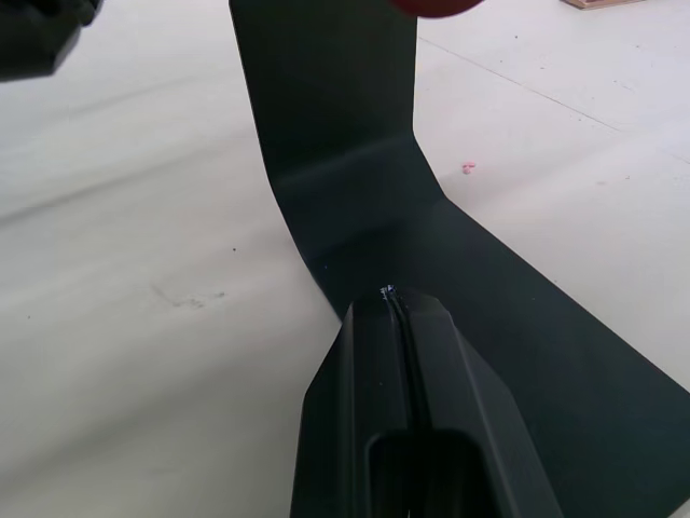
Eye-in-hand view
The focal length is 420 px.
1. Which one is less deep in the scene, the surface at [523, 138] or the surface at [653, 179]?
the surface at [653, 179]
2. Which one's further back, the surface at [197, 303] or the surface at [164, 421]?
the surface at [197, 303]
3. Report the depth difference of the surface at [110, 172] with respect to the surface at [394, 76].
about 45 millimeters
4. Give the depth of the surface at [284, 213] relative to the camera.
about 126 millimeters
